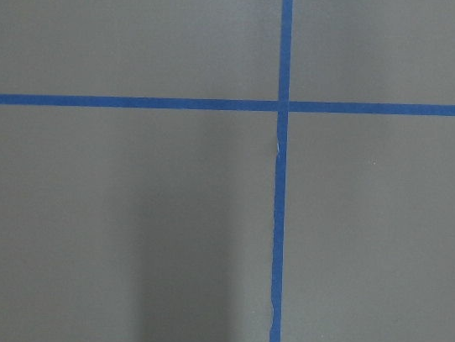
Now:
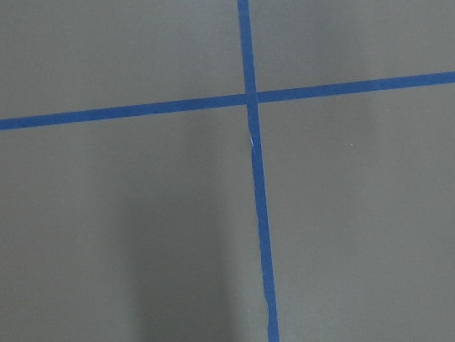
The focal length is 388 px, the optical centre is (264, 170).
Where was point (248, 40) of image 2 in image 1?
[287, 50]
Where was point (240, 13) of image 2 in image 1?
[282, 24]
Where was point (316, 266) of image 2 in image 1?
[325, 277]
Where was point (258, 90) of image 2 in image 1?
[290, 99]
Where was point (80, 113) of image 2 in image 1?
[115, 98]
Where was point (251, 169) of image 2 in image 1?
[274, 174]
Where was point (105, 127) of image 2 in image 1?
[138, 115]
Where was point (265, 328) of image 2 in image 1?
[268, 330]
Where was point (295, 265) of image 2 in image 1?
[304, 272]
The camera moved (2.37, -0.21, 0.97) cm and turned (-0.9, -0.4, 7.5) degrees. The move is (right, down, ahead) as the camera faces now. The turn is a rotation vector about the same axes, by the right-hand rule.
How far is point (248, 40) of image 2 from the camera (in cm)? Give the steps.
In image 1: (287, 50)
Lens distortion: small
Corrected for the turn = (287, 50) rotated by (0.9, 0.4, -7.5) degrees = (273, 41)
Shift in x = 273 - 248 = 25 px
Pixels from centre = 273 - 264 = 9 px
Depth = (focal length * move right - pixels from centre * move ahead) / shift = (388 * 2.37 - 9 * 0.97) / 25 = (919.56 - 8.73) / 25 = 910.83 / 25 = 36.4 cm
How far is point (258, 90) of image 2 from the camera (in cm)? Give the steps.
In image 1: (290, 99)
Lens distortion: small
Corrected for the turn = (290, 99) rotated by (0.9, 0.4, -7.5) degrees = (283, 90)
Shift in x = 283 - 258 = 25 px
Pixels from centre = 283 - 264 = 19 px
Depth = (focal length * move right - pixels from centre * move ahead) / shift = (388 * 2.37 - 19 * 0.97) / 25 = (919.56 - 18.43) / 25 = 901.13 / 25 = 36.0 cm
